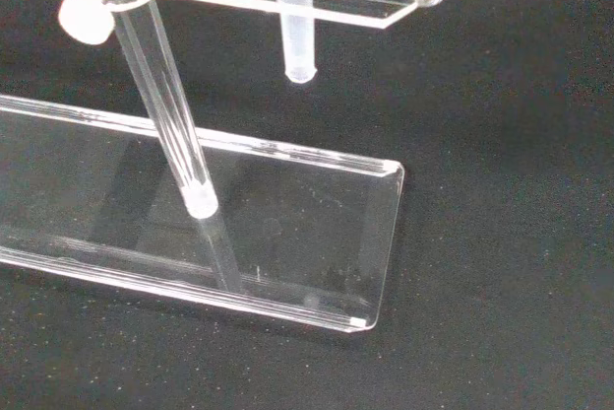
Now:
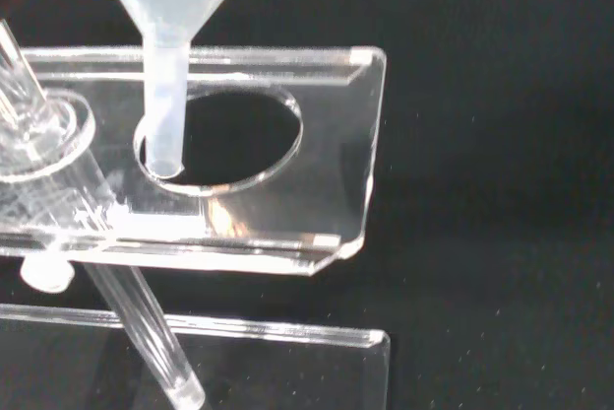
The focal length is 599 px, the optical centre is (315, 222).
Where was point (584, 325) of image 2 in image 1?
out of view
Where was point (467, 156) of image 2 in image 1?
[610, 6]
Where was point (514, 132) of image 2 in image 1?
out of view
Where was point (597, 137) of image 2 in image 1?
out of view
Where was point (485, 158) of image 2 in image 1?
out of view
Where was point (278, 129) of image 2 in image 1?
out of view
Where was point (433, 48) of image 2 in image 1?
out of view
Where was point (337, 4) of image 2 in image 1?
out of view
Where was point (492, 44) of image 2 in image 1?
out of view
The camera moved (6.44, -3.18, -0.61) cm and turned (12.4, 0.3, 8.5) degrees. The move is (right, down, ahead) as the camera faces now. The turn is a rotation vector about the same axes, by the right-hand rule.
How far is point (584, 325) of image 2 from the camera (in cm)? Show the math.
Match in image 1: out of view, so can't triangulate
Estimated depth: about 32.5 cm
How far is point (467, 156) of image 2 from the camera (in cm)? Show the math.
Match in image 1: (610, 6)
Lens distortion: small
Corrected for the turn = (610, 6) rotated by (-12.4, -0.3, -8.5) degrees = (565, 106)
Disparity in x = 565 - 467 = 98 px
Pixels from centre = 565 - 315 = 250 px
Depth = (focal length * move right - pixels from centre * move ahead) / disparity = (599 * 6.44 - 250 * (-0.61)) / 98 = (3857.56 - (-152.5)) / 98 = 4010.06 / 98 = 40.9 cm
